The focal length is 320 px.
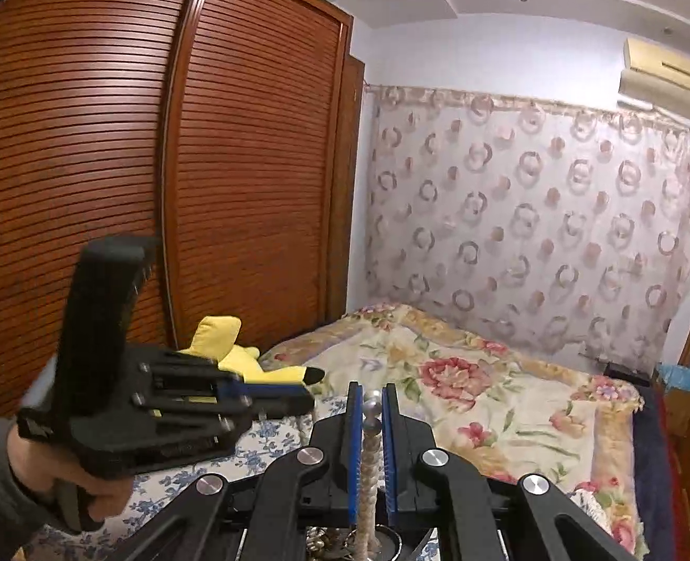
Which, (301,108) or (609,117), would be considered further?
(609,117)

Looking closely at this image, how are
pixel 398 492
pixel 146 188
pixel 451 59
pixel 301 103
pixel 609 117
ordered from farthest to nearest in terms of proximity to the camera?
pixel 451 59 → pixel 609 117 → pixel 301 103 → pixel 146 188 → pixel 398 492

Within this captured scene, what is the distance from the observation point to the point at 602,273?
1.460 m

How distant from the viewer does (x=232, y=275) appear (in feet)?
3.412

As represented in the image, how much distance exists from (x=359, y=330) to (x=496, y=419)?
2.181 feet

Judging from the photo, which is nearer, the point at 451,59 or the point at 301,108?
the point at 301,108

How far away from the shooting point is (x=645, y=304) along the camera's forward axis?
128.3cm

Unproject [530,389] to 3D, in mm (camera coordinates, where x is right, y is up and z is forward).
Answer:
(670, -386, 986)

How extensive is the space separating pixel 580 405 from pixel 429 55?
2.280 m

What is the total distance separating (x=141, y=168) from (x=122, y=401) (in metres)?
0.840

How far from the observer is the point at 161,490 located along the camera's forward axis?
306mm

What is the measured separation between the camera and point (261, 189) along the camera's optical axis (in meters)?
1.066

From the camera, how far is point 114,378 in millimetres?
121

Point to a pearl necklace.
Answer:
[365,485]

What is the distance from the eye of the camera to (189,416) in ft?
0.463

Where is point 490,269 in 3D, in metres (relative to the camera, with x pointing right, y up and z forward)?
(0.910, 0.084, 1.898)

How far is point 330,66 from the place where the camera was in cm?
114.1

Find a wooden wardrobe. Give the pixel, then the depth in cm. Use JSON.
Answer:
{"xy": [137, 170], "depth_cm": 72.0}

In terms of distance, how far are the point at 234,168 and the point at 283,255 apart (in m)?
0.396
